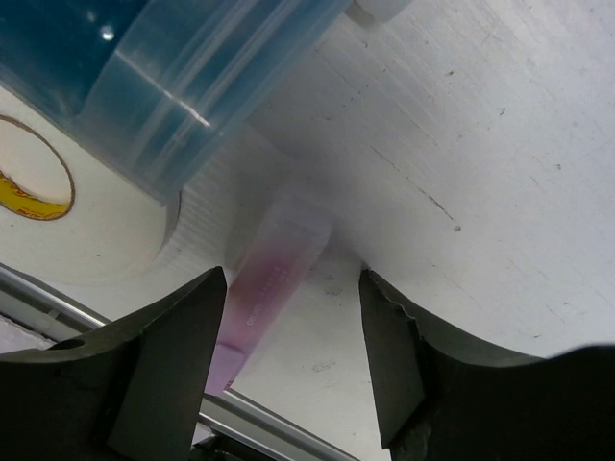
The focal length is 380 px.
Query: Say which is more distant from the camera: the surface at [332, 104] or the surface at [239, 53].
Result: the surface at [332, 104]
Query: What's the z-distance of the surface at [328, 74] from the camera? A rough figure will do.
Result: 0.11 meters
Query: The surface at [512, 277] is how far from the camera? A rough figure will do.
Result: 0.14 meters
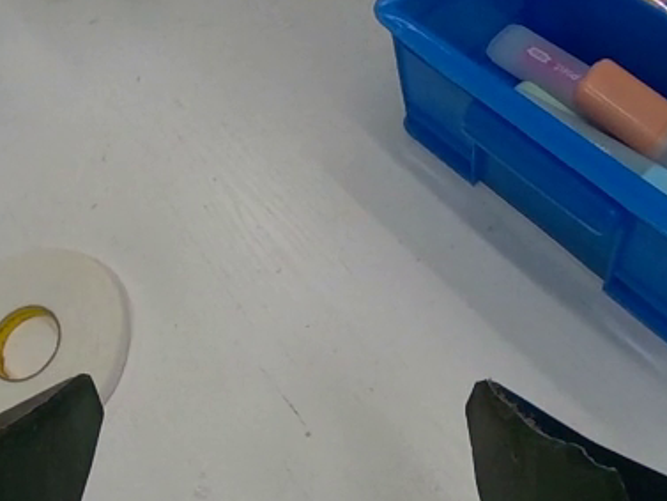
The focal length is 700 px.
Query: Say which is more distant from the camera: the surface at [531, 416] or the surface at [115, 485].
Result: the surface at [115, 485]
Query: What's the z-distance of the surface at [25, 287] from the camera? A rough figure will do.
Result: 0.37 meters
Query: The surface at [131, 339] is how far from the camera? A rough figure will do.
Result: 0.35 meters
